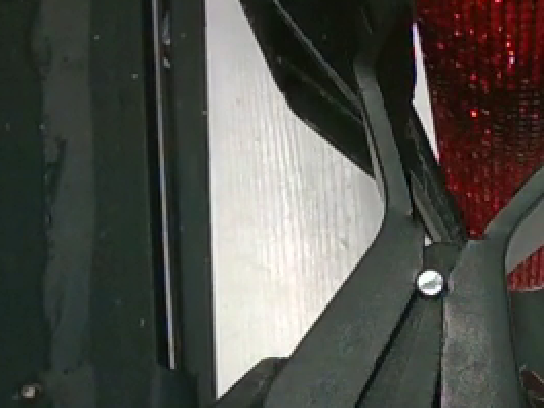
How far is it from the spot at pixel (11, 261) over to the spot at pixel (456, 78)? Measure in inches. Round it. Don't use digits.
Sixteen inches.

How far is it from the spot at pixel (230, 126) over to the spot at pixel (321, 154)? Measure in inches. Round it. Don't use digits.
Two inches.

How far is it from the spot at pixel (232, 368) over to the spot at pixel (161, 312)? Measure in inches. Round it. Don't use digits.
Two inches.

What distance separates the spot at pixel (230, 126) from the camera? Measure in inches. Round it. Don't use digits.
Nineteen inches.

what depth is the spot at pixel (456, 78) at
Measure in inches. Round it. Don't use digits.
Six inches.

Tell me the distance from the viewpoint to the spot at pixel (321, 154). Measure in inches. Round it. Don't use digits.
Eighteen inches.

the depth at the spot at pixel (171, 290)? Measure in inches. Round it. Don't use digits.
Eighteen inches.

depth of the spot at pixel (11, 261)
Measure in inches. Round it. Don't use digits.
Twenty inches.

